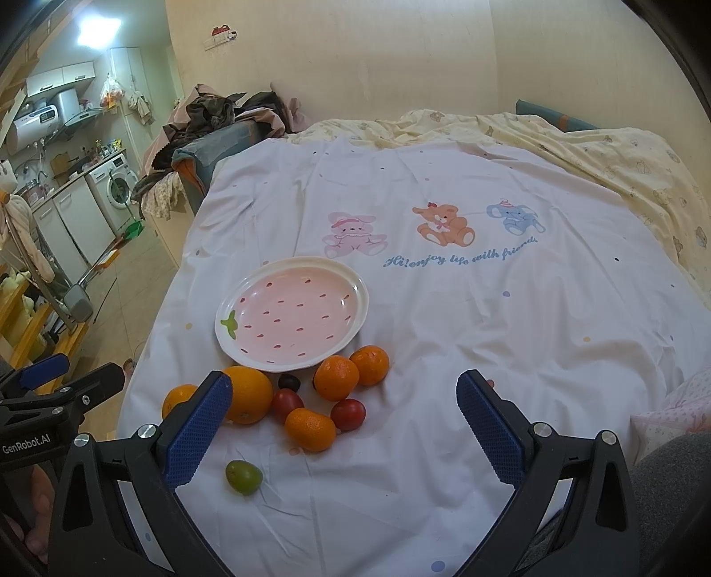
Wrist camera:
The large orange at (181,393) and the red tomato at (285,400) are 11 cm apart.
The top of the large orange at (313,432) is 4 cm above the bed.
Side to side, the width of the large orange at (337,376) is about 4 cm.
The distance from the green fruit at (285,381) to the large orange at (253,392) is 4 cm.
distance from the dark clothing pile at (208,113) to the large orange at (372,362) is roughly 100 cm
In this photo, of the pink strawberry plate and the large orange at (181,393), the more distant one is the pink strawberry plate.
